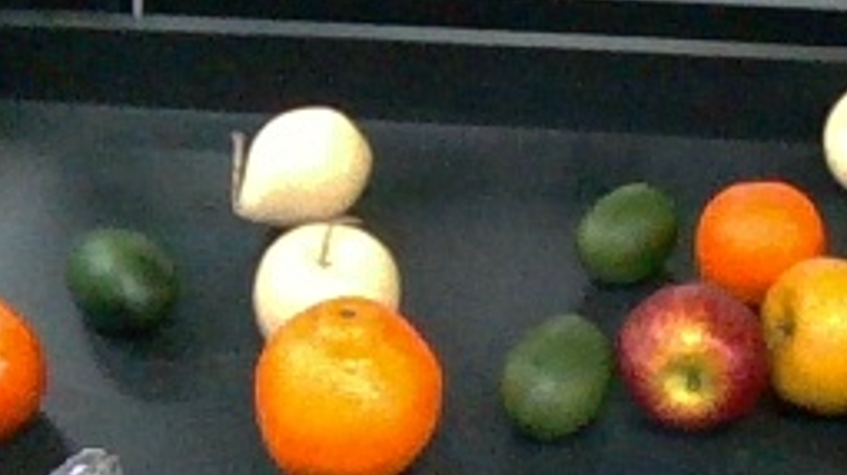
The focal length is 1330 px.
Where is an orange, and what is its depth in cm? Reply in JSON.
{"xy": [350, 383], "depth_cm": 66.8}
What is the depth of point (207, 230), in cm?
91.6
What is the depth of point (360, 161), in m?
0.922
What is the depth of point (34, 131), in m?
1.037
